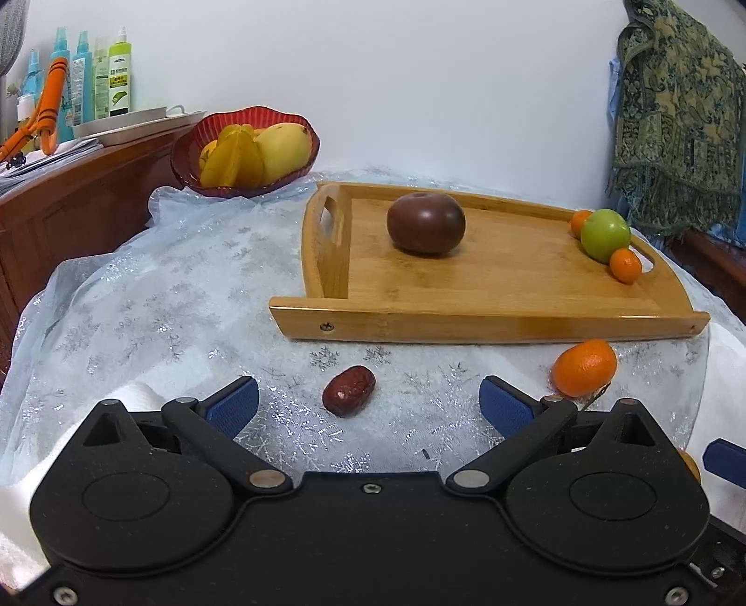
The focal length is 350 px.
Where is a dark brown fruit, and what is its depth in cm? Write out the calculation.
Pixel: (425, 223)
Opposite edges: (386, 224), (465, 224)
Size in the image = 465 − 386 = 79 px
True size ≈ 6.5 cm
Distance from the camera = focal length × true size ÷ size in the image = 350 × 6.5 ÷ 79 = 28.8 cm
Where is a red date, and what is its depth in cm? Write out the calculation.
Pixel: (348, 389)
Opposite edges: (334, 377), (365, 405)
Size in the image = √((365 − 334)² + (405 − 377)²) = 42 px
True size ≈ 2.0 cm
Distance from the camera = focal length × true size ÷ size in the image = 350 × 2.0 ÷ 42 = 16.7 cm
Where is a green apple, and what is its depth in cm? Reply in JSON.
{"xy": [605, 235], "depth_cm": 29.9}
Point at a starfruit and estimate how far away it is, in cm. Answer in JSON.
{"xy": [232, 161], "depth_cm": 37.6}
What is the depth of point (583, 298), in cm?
25.4
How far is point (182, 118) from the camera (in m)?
0.479
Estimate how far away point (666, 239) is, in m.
0.602
